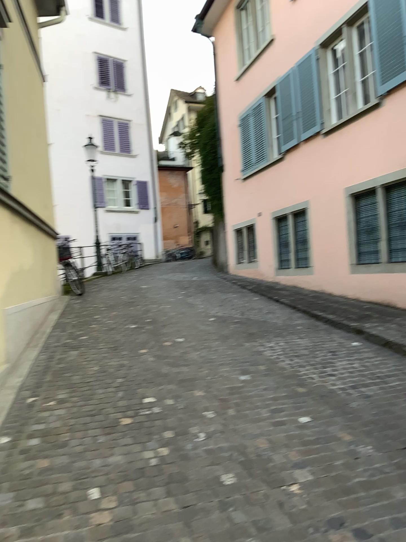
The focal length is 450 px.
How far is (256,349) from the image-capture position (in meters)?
4.96

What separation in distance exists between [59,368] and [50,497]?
6.78 feet

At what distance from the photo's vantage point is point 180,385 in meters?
3.91

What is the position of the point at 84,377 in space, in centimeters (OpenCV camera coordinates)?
(-109, 98, 413)

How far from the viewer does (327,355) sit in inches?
184

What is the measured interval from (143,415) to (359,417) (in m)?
1.56

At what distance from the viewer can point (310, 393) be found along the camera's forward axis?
12.0 feet

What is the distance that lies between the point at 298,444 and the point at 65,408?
1750 millimetres

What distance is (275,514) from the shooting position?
7.27 ft

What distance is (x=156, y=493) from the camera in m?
2.39

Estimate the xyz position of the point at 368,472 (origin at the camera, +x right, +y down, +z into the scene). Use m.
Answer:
(0.93, 1.15, 2.57)

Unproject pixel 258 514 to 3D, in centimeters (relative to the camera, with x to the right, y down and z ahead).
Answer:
(26, 120, 221)

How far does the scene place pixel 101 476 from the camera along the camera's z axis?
8.36ft

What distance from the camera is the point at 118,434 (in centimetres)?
304

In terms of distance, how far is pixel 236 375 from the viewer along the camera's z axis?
13.6 ft
